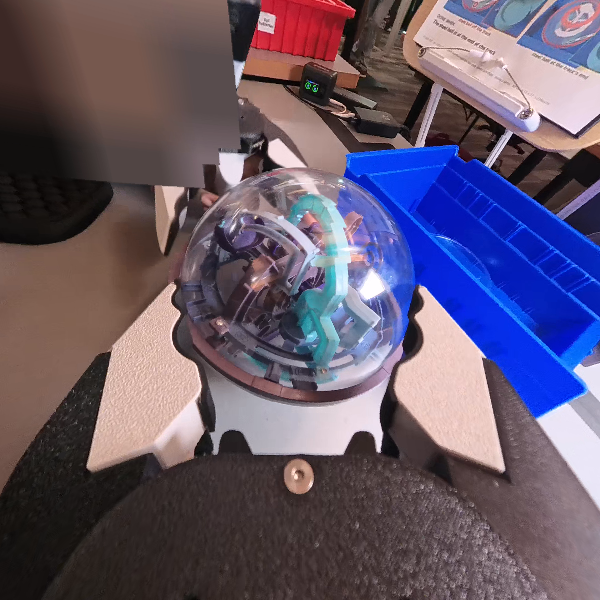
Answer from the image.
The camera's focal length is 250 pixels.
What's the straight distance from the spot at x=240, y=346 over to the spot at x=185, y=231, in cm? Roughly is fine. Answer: 23 centimetres
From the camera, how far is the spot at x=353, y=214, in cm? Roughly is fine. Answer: 13 centimetres
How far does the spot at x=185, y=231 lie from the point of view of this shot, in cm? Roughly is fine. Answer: 29 centimetres
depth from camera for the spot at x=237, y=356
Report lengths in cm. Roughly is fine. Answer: 12 centimetres
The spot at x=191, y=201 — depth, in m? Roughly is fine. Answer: 0.32 metres
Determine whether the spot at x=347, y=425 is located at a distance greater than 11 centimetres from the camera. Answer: Yes
